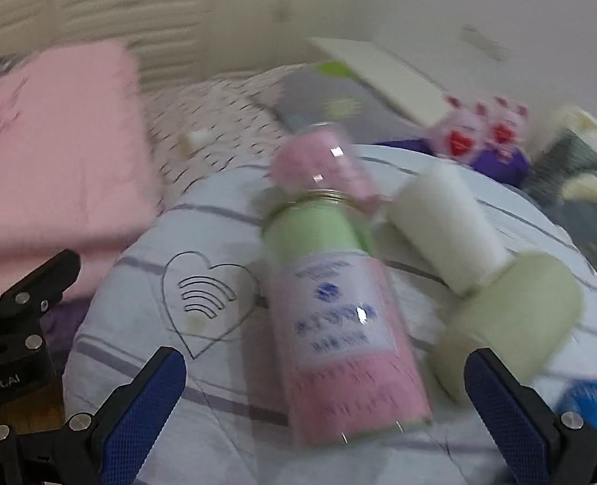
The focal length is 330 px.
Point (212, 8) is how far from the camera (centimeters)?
131.1
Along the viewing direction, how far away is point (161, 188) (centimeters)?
82.4
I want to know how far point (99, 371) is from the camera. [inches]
6.1
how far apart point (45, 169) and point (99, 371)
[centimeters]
53.6
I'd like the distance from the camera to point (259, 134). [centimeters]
104.5
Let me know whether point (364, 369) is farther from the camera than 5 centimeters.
yep
